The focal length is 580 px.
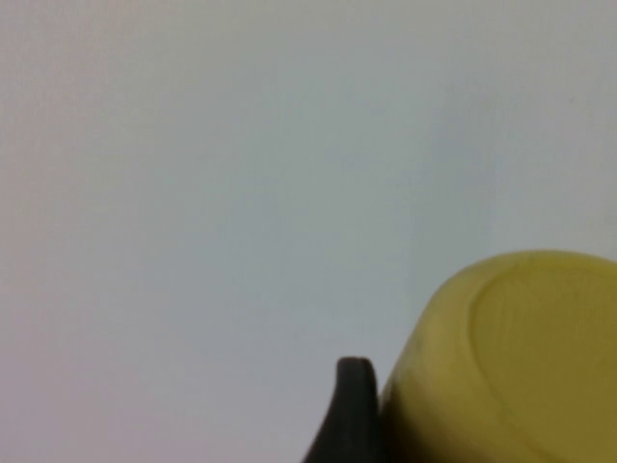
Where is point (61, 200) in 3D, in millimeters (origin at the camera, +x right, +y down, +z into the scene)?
(-192, -31, 468)

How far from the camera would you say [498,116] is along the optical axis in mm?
475

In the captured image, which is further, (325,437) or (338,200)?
(338,200)

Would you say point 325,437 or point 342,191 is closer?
point 325,437

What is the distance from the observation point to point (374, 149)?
0.473 meters

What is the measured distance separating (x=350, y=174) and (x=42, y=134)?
0.243m

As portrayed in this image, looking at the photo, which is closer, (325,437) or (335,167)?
(325,437)

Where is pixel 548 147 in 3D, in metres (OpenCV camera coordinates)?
(0.202, -0.076, 0.483)

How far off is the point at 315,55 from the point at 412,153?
110mm

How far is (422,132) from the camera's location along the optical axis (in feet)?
1.554

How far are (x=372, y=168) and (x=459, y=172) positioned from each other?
0.239 feet

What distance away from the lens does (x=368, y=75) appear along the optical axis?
46.0 cm

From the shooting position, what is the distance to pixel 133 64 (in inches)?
17.71

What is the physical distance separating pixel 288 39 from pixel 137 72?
119 mm

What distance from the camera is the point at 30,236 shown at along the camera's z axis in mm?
471

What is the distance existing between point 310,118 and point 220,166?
0.270 feet

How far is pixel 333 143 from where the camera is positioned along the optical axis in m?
0.469

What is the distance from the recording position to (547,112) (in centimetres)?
47.6

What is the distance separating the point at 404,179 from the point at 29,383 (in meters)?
0.354

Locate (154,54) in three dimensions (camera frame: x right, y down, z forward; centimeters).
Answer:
(-11.3, -14.2, 44.9)

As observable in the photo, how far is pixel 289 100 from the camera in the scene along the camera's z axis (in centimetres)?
46.0
